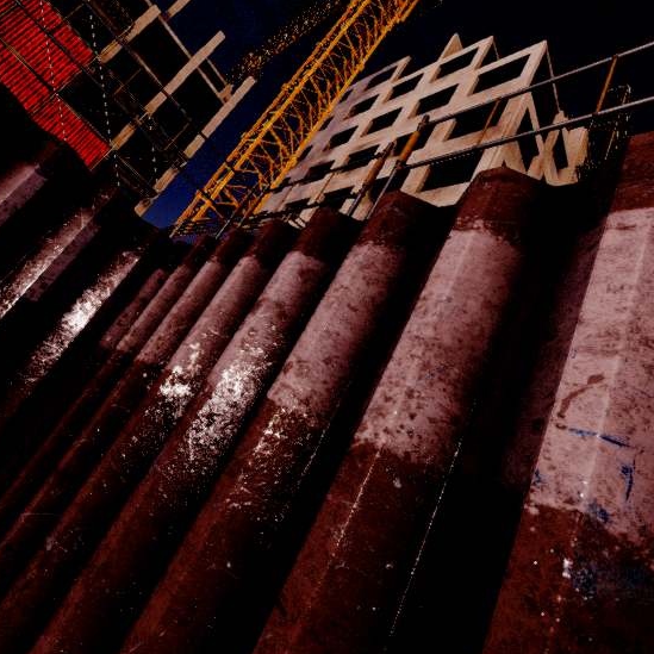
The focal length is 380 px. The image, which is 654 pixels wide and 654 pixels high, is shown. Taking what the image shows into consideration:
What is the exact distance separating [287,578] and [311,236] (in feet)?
5.56

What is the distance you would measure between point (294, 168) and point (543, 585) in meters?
35.0

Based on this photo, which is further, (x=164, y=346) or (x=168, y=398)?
(x=164, y=346)

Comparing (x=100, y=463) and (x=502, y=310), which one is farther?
(x=100, y=463)

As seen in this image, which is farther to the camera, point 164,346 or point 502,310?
point 164,346

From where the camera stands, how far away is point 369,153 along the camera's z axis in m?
27.5

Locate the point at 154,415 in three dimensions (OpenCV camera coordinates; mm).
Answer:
(-971, 495, 2074)

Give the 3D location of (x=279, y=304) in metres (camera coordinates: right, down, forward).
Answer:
(-0.26, -0.12, 2.03)

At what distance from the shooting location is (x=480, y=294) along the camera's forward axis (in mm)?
1359

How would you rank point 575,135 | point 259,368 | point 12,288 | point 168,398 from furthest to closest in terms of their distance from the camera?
point 575,135, point 12,288, point 168,398, point 259,368

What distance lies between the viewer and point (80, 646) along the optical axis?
4.57 feet

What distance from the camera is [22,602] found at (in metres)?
1.69

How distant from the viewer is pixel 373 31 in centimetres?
3119

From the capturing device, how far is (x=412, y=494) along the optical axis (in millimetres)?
1084

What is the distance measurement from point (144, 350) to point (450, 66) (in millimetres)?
33338

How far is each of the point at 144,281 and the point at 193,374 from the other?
6.42ft

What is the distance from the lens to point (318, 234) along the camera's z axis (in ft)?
7.29

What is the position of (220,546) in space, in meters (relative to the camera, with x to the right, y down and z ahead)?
(-0.37, 0.76, 1.28)

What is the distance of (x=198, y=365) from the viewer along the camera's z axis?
221 cm

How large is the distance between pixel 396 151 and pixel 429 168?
6.08m

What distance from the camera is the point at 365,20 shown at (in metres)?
27.5

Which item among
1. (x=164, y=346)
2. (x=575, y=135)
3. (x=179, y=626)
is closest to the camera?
(x=179, y=626)

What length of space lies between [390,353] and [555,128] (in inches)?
67.7
